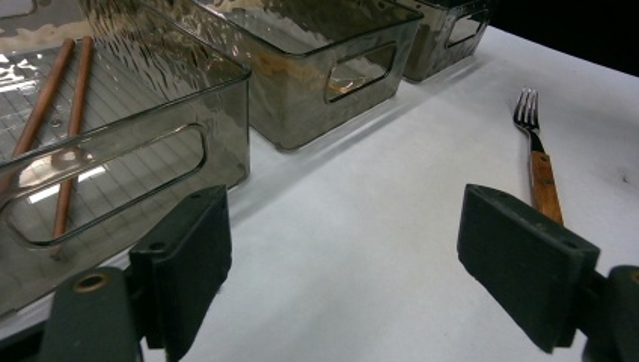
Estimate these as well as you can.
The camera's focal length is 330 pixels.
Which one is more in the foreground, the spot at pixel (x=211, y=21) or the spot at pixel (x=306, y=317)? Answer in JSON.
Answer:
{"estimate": "spot at pixel (x=306, y=317)"}
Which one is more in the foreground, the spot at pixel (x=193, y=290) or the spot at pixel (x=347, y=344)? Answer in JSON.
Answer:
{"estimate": "spot at pixel (x=193, y=290)"}
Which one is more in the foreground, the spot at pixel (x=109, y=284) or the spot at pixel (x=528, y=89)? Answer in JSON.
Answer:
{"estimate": "spot at pixel (x=109, y=284)"}
